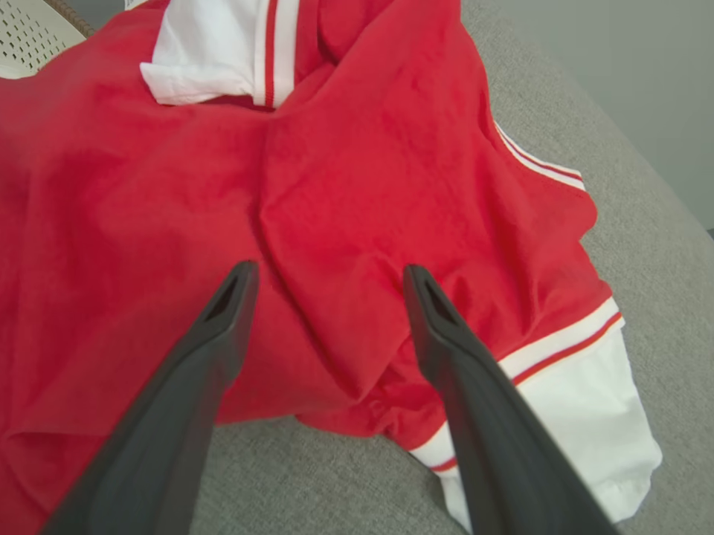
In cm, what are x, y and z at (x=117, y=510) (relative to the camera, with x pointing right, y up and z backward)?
(-3.5, -3.6, -4.9)

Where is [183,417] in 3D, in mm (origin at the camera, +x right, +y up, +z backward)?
(-32, -28, -64)

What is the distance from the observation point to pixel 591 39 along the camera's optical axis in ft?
1.428

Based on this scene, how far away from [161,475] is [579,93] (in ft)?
1.033

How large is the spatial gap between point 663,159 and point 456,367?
0.641 m

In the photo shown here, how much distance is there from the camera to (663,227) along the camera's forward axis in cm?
25.1

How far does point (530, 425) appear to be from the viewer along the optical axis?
0.220ft

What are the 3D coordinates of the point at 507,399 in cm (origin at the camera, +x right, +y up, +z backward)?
(2.8, -2.5, -7.2)

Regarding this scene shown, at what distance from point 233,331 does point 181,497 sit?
1.31 inches

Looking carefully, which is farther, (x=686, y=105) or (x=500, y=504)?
(x=686, y=105)

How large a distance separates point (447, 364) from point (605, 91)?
0.555 metres

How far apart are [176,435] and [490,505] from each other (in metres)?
0.055

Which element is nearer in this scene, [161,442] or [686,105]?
[161,442]

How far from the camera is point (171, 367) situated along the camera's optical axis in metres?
0.068

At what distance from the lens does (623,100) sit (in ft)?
1.580

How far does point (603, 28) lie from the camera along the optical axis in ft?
1.387

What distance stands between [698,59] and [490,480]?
57.5 cm

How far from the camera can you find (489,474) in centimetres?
6.5

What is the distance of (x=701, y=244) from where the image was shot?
0.259m

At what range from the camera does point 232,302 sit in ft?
0.285
